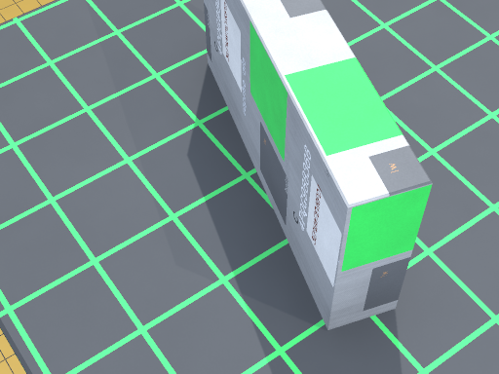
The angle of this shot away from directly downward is 37°.
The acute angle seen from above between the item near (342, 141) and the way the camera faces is 19°.
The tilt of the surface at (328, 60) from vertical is 90°.
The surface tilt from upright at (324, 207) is 0°.
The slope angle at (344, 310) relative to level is 90°.
